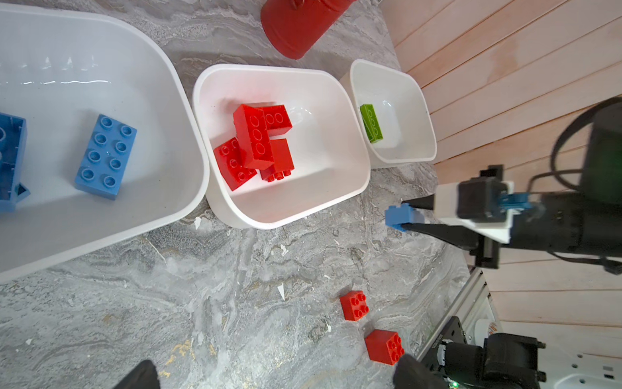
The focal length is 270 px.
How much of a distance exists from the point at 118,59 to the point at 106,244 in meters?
0.16

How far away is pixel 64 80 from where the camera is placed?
0.22 meters

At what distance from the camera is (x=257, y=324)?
290 millimetres

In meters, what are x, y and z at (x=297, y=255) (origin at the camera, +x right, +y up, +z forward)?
(-0.020, -0.077, 0.352)

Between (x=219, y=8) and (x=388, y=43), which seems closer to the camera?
(x=219, y=8)

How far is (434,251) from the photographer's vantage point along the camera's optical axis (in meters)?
0.60

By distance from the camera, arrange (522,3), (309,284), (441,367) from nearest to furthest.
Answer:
(309,284), (441,367), (522,3)

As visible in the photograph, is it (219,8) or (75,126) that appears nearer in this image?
(75,126)

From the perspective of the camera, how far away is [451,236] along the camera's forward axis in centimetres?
31.3

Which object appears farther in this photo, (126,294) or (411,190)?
(411,190)

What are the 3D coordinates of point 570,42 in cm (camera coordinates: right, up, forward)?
(46.1, 25.2, 57.2)

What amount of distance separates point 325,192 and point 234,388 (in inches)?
9.52

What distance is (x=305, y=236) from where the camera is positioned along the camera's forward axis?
0.37 meters

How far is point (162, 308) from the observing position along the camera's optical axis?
0.23 metres

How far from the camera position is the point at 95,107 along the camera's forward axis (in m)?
0.23

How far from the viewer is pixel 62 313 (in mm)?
181

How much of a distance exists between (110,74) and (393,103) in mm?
515

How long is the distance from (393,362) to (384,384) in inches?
2.39

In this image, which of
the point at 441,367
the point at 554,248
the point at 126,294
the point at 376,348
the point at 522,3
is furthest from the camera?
the point at 522,3

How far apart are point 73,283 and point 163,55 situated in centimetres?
19.5

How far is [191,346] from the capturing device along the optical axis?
9.37 inches

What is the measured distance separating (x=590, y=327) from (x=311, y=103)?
29.94 inches

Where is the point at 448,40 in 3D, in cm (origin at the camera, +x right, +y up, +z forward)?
(30.3, 32.1, 67.7)
